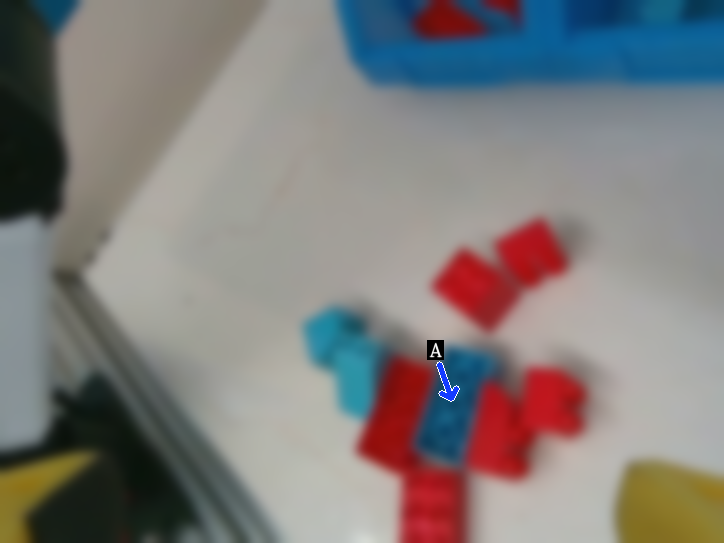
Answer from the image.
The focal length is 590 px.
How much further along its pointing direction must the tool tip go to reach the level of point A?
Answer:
19.9 cm
